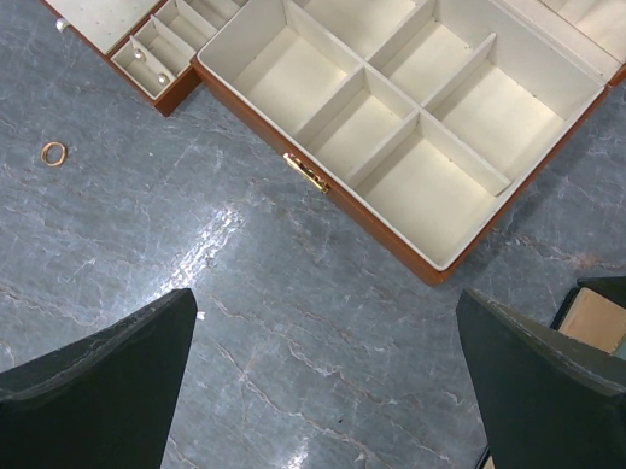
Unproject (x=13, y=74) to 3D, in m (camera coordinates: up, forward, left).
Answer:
(0.136, 0.407, 0.254)

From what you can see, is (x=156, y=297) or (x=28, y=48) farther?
(x=28, y=48)

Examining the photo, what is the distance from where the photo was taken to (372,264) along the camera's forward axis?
1.168ft

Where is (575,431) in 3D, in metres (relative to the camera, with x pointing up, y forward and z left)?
(-0.034, 0.078, -0.045)

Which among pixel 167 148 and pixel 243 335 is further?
pixel 167 148

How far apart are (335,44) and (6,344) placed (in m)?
0.34

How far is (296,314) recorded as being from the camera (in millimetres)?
356

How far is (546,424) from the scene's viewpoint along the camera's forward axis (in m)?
0.09

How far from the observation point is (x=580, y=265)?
0.34m

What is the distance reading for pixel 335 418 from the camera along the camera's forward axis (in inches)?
13.47

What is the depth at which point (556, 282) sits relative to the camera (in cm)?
34.1

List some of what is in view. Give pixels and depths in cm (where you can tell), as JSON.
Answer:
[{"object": "box", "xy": [345, 205], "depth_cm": 33.2}, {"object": "gold ring", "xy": [54, 153]}]

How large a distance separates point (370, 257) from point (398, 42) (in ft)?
0.55

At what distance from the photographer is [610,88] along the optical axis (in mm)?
298

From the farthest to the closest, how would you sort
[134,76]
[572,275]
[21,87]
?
[21,87] → [134,76] → [572,275]

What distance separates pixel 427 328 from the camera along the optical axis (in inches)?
13.59

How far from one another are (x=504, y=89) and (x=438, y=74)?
0.05 m

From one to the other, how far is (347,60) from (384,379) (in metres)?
0.24
